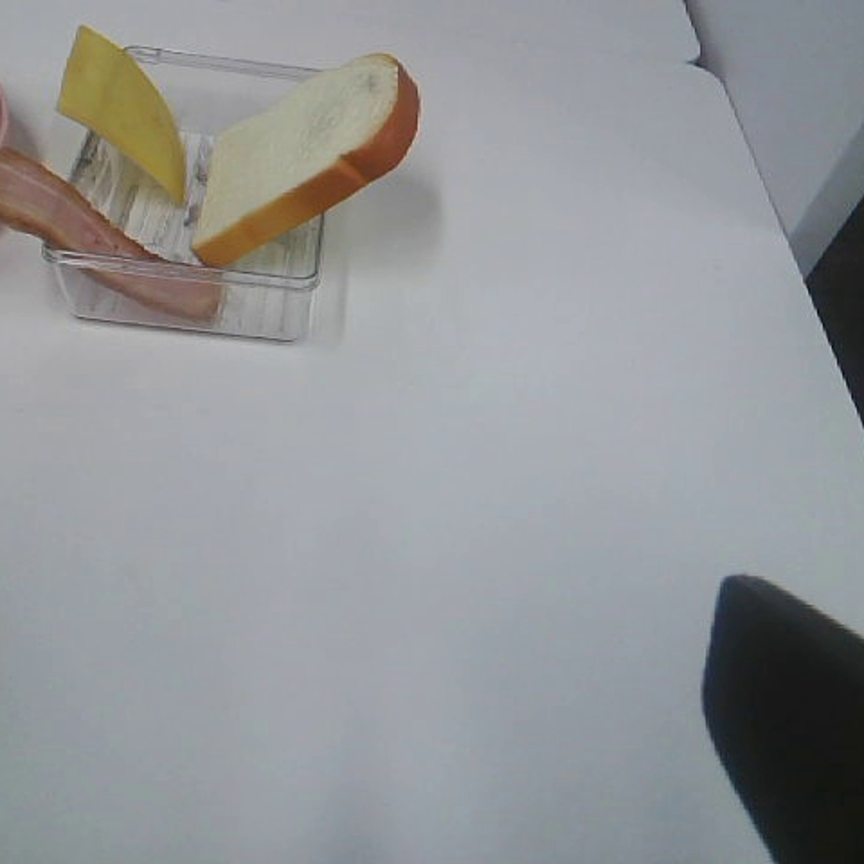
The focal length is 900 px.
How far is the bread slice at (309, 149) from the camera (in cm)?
46.4
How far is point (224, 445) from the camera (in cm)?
41.6
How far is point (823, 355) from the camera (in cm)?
48.3
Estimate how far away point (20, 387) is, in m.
0.43
